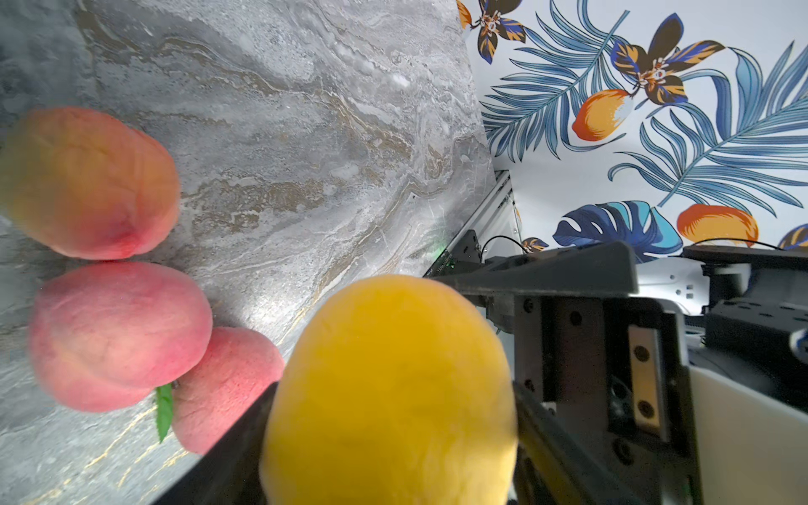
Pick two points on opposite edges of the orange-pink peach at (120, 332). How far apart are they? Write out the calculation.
Real size ≈ 7.1 cm
Edge pixels: (103, 263), (137, 401)
Size in the image = √((137 - 103)² + (401 - 263)²) = 142 px
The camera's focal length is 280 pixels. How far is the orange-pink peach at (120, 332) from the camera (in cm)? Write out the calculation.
Distance = focal length × real size / size in the image = 280 × 7.1 / 142 = 14.0 cm
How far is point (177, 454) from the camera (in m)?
0.213
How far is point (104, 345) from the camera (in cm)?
13.2
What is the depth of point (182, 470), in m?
0.216
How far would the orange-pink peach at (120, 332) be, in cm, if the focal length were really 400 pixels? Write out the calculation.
Distance = focal length × real size / size in the image = 400 × 7.1 / 142 = 20.0 cm
